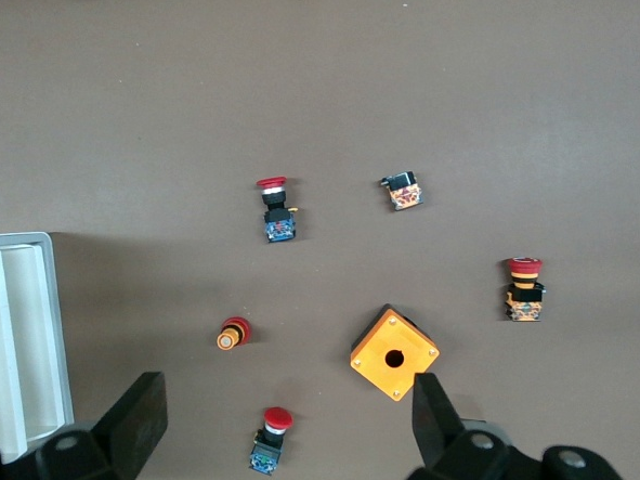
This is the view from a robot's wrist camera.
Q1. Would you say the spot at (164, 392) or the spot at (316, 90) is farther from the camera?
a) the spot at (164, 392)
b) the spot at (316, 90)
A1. b

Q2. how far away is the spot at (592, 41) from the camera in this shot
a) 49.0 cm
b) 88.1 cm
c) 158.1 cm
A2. a

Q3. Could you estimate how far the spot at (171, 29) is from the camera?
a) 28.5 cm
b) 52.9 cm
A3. b

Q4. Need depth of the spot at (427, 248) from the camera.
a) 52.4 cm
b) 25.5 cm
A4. a

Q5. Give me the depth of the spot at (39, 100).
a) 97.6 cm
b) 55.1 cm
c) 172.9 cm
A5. b

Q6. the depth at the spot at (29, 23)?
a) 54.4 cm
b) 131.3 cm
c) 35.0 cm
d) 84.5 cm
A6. a

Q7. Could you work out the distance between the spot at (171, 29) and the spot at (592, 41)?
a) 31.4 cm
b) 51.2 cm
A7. b

